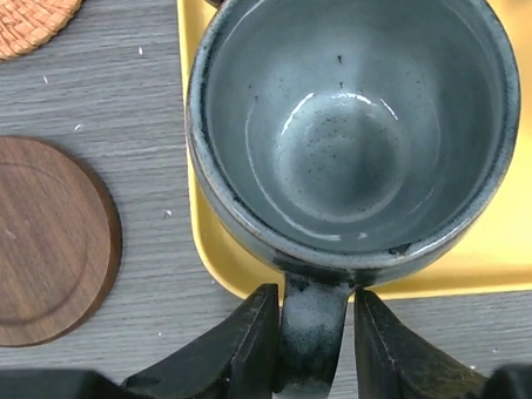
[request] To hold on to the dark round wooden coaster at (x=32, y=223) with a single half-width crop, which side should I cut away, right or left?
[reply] right
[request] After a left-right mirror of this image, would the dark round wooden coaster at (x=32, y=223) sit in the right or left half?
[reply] right
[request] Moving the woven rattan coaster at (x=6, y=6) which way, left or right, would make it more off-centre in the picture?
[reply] left
